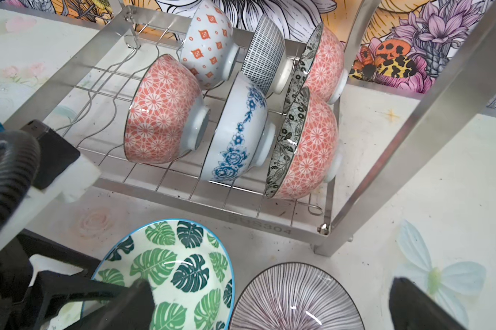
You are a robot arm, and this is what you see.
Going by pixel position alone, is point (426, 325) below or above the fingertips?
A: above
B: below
B
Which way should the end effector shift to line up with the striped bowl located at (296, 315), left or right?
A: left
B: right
B
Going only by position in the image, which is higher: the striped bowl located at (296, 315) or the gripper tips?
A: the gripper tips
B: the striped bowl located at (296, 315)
A
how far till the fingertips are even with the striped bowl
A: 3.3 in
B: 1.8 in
A
